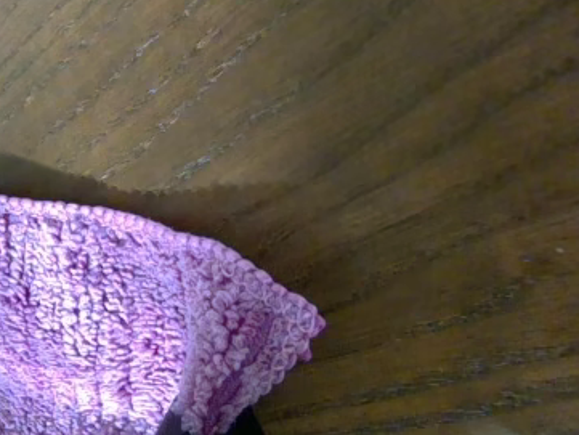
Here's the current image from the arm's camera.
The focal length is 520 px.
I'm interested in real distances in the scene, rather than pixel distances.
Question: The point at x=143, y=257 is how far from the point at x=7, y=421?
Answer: 6.3 cm

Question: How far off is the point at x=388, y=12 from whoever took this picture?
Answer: 7.4 cm

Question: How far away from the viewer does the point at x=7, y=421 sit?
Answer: 11.3 cm

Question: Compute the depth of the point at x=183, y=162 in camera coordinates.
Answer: 9.0 cm

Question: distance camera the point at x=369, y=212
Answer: 8.0 cm

